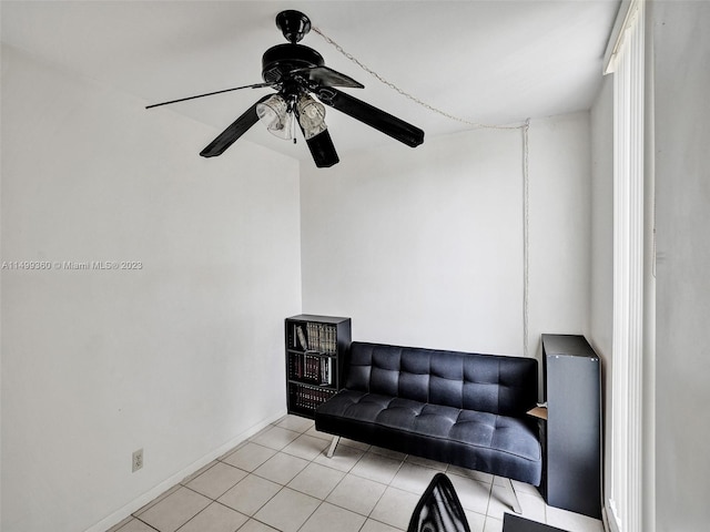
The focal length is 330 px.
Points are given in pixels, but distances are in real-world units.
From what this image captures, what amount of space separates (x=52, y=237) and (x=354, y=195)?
231 cm

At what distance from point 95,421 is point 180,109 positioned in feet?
6.72

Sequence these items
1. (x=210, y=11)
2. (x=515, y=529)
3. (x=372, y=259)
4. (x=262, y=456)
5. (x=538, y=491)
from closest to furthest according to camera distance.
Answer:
1. (x=515, y=529)
2. (x=210, y=11)
3. (x=538, y=491)
4. (x=262, y=456)
5. (x=372, y=259)

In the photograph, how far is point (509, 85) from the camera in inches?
80.4

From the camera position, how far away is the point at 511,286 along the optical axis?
266 cm

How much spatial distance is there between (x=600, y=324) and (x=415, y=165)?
6.13ft

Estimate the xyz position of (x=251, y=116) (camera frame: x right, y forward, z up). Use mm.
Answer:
(-451, 1446, 649)

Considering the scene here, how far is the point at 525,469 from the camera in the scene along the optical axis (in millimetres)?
1971

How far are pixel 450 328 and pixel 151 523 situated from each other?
2.44 metres

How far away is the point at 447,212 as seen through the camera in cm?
289

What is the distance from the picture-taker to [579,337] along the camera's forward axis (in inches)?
95.9

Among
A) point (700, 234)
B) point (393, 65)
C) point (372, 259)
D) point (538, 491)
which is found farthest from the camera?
point (372, 259)

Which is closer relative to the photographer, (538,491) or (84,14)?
(84,14)

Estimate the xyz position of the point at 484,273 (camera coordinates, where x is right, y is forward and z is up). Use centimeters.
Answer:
(107, 276, -6)

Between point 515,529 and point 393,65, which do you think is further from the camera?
point 393,65

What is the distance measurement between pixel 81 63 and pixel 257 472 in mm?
2778

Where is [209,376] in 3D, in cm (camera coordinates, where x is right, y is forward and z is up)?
(-115, 262, -87)

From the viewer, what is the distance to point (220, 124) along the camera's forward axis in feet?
8.51

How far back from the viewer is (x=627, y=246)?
60.0 inches

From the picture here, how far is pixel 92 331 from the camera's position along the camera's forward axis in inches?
75.5

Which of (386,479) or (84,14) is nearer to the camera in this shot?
(84,14)

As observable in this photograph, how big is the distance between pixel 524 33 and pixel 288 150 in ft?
7.31

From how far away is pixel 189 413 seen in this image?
2469 millimetres
